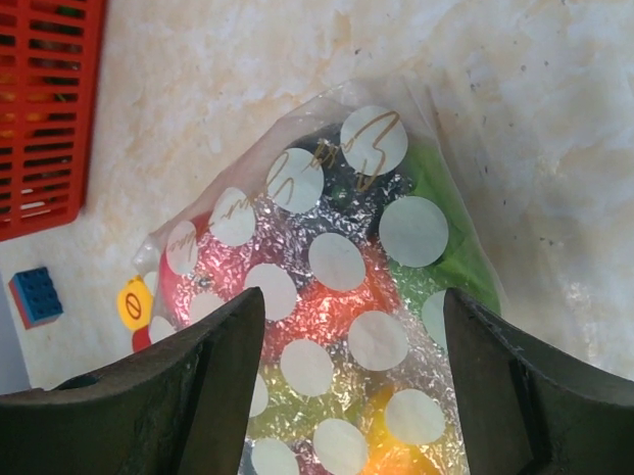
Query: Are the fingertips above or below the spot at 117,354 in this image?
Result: above
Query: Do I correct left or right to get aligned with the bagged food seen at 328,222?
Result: left
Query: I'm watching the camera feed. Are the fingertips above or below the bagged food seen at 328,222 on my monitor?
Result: below
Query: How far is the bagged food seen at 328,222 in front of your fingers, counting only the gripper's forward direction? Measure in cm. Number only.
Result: 5.1
